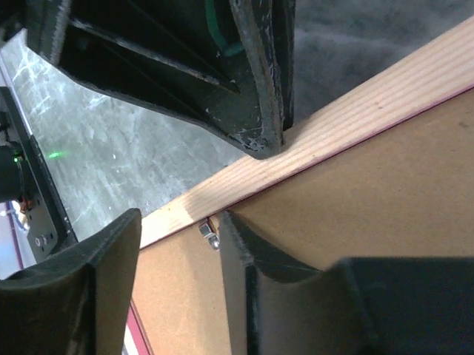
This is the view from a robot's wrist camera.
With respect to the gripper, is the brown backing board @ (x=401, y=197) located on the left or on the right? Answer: Right
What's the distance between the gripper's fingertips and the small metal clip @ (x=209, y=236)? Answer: 2.7 centimeters
